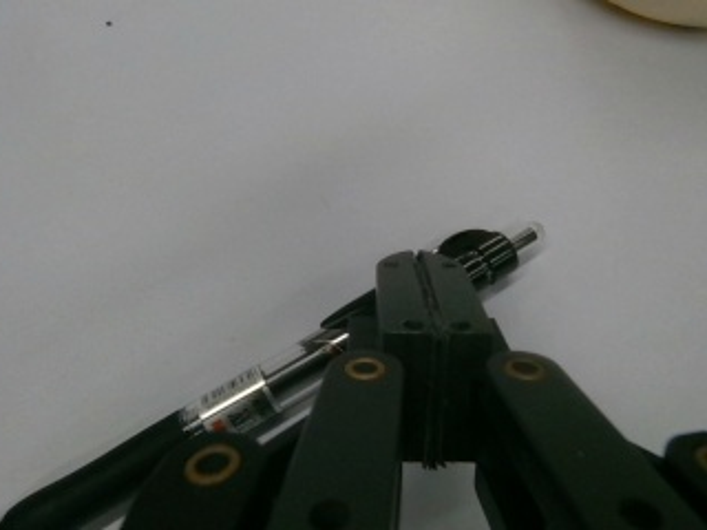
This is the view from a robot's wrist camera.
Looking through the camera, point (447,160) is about 14 centimetres away.
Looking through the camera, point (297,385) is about 9 centimetres away.
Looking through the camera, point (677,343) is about 11 centimetres away.
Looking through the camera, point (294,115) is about 16 centimetres away.
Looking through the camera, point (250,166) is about 15 centimetres away.
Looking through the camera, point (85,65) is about 18 centimetres away.
